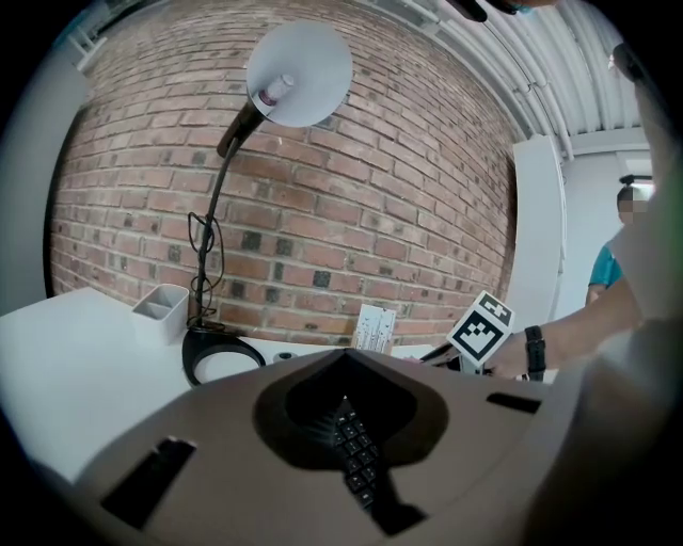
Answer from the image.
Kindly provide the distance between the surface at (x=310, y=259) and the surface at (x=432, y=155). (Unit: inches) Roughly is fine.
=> 21
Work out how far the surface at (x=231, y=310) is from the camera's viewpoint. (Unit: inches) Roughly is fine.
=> 13
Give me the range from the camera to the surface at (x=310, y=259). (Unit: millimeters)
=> 381
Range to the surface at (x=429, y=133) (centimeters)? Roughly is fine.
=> 43
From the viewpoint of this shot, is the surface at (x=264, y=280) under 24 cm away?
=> Nope.
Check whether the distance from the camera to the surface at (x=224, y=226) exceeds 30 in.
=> Nope.
